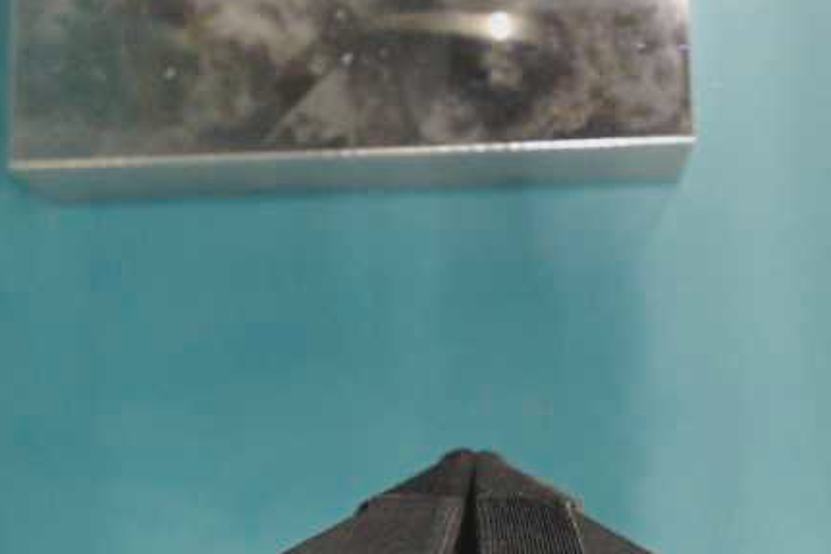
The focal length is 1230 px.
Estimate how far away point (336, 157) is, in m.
0.263
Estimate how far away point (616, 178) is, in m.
0.279
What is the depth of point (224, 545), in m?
0.272
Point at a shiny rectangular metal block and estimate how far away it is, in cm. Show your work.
Pixel: (151, 87)
Opposite edges: (14, 90), (689, 90)
Size in the image = 689 − 14 = 675 px
True size ≈ 14.6 cm
Depth = focal length × true size / size in the image = 1230 × 14.6 / 675 = 26.6 cm
